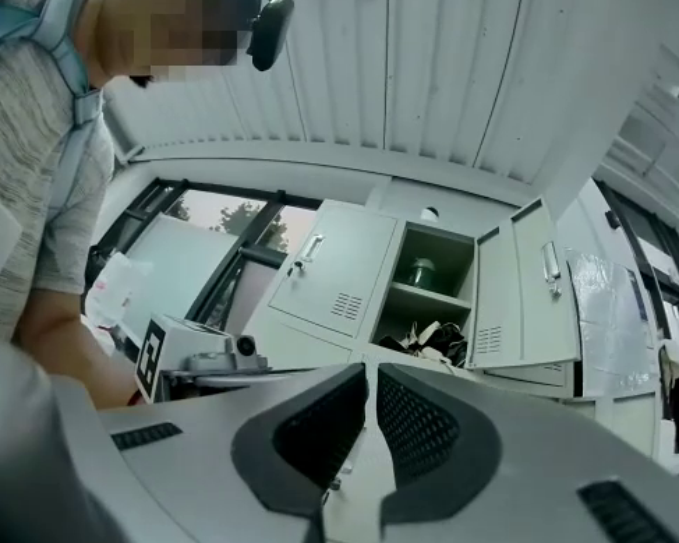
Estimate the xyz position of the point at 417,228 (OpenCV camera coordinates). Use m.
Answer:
(0.260, -0.145, 0.665)

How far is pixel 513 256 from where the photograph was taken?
0.436m

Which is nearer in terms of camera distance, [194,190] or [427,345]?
[427,345]

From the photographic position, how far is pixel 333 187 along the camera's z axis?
1780mm

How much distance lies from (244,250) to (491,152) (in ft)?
6.754

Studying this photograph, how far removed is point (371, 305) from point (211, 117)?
2.492 meters

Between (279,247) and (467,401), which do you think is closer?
(467,401)

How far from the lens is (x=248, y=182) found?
2.126m

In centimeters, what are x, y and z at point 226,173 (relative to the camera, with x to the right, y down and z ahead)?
(-128.7, -106.7, 213.9)

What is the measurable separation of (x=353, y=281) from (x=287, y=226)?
1.415 metres

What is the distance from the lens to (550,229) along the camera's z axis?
33.8cm

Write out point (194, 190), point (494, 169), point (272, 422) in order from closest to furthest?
point (272, 422) < point (494, 169) < point (194, 190)

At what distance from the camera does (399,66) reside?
949 millimetres

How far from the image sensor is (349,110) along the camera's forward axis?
4.361 ft

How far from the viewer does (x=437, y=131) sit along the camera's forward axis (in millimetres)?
1216

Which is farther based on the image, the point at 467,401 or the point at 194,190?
the point at 194,190

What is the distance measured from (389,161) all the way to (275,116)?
1.066m

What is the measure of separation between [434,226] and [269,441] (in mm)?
703

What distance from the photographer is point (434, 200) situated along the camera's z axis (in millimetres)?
1357

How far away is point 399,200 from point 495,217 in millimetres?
716

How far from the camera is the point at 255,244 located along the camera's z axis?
1.753 metres

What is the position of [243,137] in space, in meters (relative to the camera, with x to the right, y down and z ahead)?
(-1.013, -1.334, 1.869)

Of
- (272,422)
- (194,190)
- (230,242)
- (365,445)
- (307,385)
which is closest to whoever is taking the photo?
(272,422)
